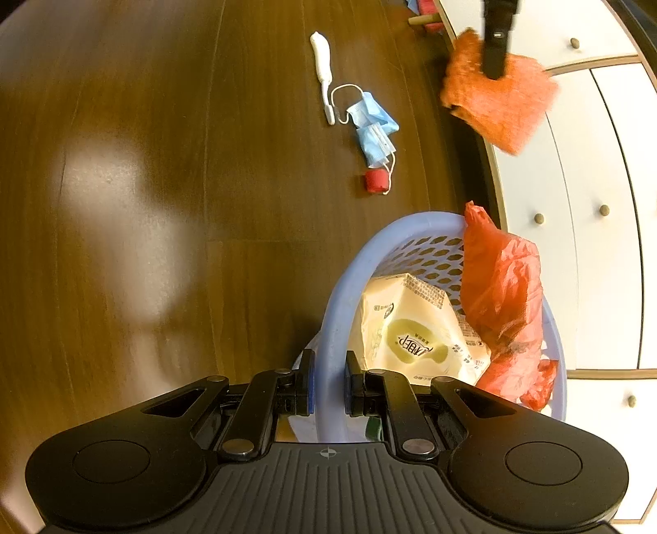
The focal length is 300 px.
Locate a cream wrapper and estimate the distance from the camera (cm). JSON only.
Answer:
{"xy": [407, 328], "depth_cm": 16.9}

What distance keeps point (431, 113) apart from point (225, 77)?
540 millimetres

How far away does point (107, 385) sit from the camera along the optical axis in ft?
0.666

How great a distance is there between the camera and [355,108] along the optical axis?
0.424 meters

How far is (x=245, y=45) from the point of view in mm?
296

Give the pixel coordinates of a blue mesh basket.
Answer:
(332, 328)

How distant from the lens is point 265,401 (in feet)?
0.251

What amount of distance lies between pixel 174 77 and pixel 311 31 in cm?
27.3

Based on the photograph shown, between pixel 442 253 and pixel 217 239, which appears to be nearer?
pixel 442 253

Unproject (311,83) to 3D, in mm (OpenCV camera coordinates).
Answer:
(-20, -286, 373)

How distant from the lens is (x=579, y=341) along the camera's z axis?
44.8 cm

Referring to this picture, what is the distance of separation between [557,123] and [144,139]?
2.268 ft

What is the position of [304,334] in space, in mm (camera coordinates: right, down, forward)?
(-24, 55, 351)

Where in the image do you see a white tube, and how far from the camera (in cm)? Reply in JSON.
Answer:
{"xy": [322, 62], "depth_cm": 37.6}

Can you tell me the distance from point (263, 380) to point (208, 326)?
0.204 m

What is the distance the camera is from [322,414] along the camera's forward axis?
4.75 inches

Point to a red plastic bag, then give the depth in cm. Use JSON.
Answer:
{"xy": [501, 295], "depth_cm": 17.6}

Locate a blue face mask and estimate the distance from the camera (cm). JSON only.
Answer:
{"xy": [373, 131], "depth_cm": 40.3}

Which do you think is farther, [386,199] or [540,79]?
[386,199]

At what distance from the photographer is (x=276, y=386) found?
9.0 cm

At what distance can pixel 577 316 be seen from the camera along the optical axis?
0.453 m

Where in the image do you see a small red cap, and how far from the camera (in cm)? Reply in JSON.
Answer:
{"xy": [375, 180], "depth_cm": 42.3}

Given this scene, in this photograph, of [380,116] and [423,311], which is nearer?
[423,311]
